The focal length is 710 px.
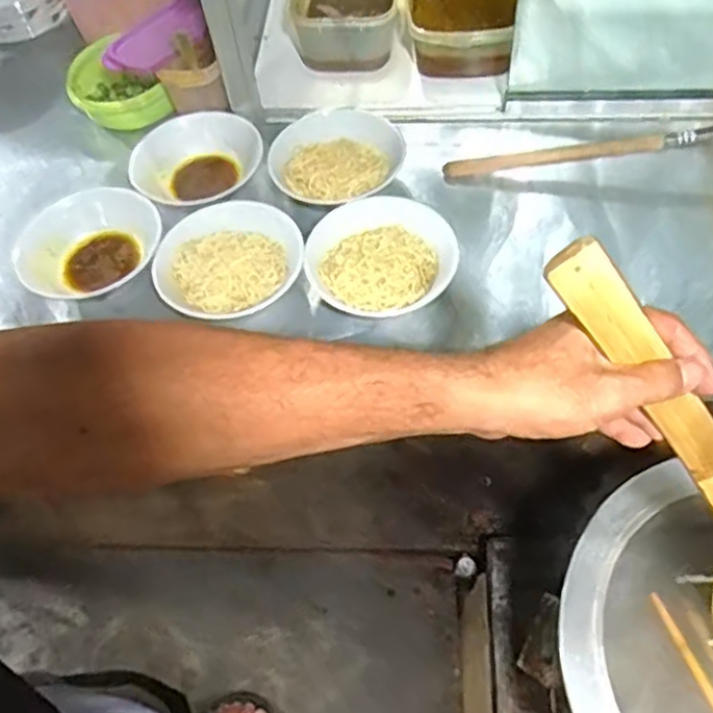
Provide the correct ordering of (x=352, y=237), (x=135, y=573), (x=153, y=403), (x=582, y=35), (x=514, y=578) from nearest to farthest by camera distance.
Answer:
(x=153, y=403)
(x=352, y=237)
(x=582, y=35)
(x=514, y=578)
(x=135, y=573)

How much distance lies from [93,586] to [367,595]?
54.1cm

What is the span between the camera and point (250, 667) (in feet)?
4.518

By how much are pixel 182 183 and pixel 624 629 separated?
2.426 ft

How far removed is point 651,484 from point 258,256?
485 millimetres

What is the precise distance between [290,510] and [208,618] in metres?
0.310

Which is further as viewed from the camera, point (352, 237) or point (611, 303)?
point (352, 237)

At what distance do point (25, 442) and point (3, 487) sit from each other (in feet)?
0.100

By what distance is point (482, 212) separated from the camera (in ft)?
2.740

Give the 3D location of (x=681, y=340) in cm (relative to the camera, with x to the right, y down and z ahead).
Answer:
(19.3, -0.9, 42.0)

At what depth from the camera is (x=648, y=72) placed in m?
0.917

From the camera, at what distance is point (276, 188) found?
851mm

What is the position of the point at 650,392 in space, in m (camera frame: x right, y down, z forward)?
(0.164, 0.020, 0.397)

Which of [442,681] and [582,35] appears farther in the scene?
[442,681]

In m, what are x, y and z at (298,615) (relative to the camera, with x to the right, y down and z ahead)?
(-0.112, 0.500, 1.424)

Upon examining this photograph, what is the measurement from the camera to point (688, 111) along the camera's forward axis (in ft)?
2.755

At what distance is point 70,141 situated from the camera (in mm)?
948

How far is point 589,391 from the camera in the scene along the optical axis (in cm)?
38.7

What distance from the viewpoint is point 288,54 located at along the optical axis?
3.068ft

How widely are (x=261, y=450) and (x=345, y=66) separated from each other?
2.323 ft

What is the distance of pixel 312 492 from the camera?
1.327 metres

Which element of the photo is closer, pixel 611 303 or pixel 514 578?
pixel 611 303

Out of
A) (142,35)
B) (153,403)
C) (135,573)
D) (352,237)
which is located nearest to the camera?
(153,403)
